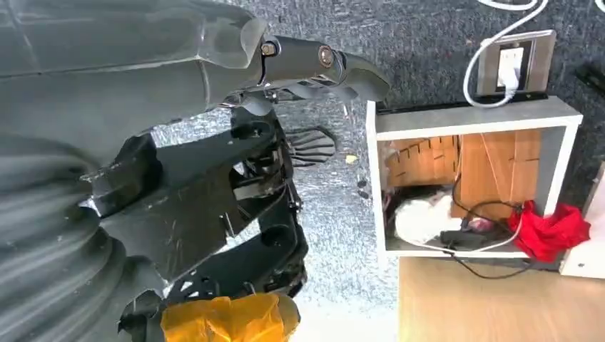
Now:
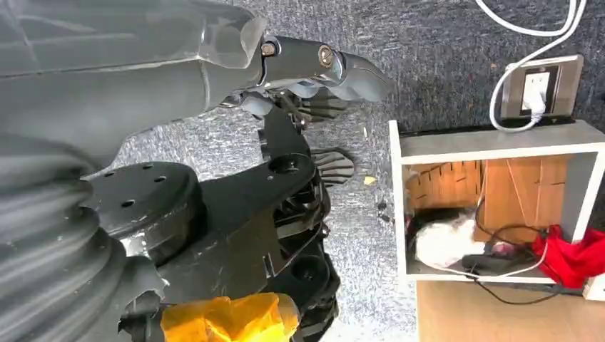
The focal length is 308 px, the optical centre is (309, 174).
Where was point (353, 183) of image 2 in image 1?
[335, 162]
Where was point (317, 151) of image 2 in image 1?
[299, 130]
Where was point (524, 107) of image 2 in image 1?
[499, 83]
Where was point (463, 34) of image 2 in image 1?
[438, 9]
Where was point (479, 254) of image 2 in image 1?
[456, 230]
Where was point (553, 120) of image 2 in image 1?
[528, 96]
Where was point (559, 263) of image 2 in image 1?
[531, 238]
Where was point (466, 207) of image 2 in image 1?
[444, 184]
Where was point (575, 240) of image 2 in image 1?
[546, 214]
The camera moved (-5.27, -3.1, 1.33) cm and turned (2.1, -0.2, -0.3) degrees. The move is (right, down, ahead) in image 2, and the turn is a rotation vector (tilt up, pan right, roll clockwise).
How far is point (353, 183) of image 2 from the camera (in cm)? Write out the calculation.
Same point in image 1: (335, 162)
Lens distortion: small
With the camera's turn undone = (335, 162) rotated by (-2.1, 0.2, 0.3) degrees = (336, 173)
Shift in x = 336 - 353 = -17 px
Pixels from centre = 336 - 309 = 27 px
Depth = (focal length * move right - pixels from centre * move ahead) / shift = (308 * (-5.27) - 27 * 1.33) / (-17) = (-1623.16 - 35.91) / (-17) = -1659.07 / (-17) = 97.6 cm
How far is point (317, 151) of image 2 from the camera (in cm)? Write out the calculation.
Same point in image 1: (299, 130)
Lens distortion: small
With the camera's turn undone = (299, 130) rotated by (-2.1, 0.2, 0.3) degrees = (300, 141)
Shift in x = 300 - 317 = -17 px
Pixels from centre = 300 - 309 = -9 px
Depth = (focal length * move right - pixels from centre * move ahead) / shift = (308 * (-5.27) - (-9) * 1.33) / (-17) = (-1623.16 - (-11.97)) / (-17) = -1611.19 / (-17) = 94.8 cm
